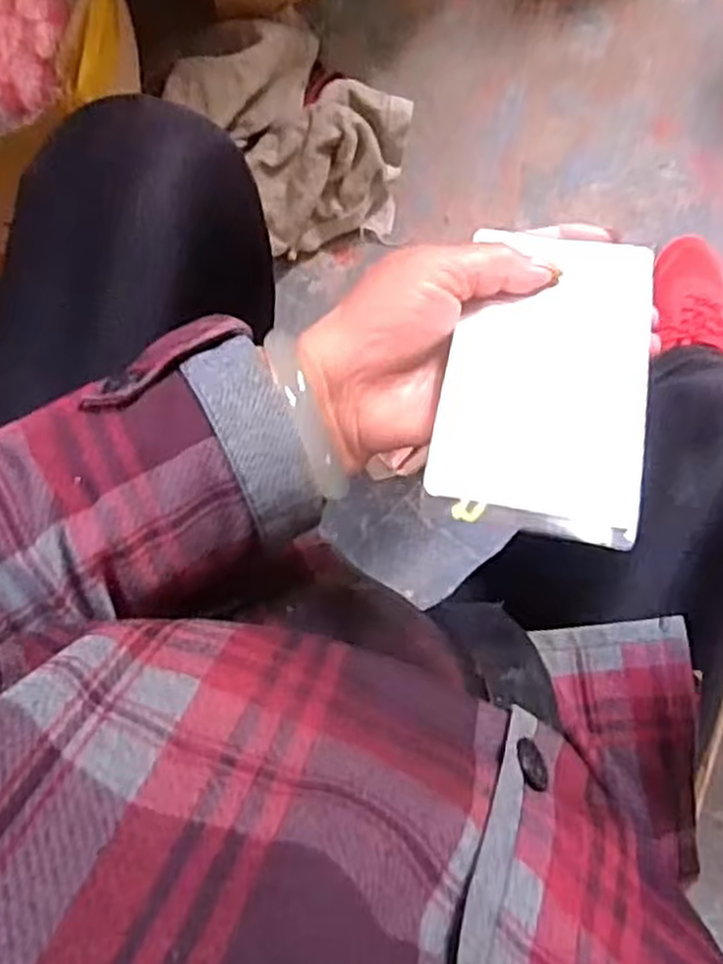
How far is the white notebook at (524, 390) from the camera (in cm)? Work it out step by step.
Edge pixels: (584, 240), (528, 531)
Actual size ≈ 12.0 cm
Apparent size = √((584 - 528)² + (531 - 240)²) = 296 px
Focal length ≈ 770 px
Distance from the camera = focal length · actual size / apparent size = 770 · 12.0 / 296 = 31.2 cm
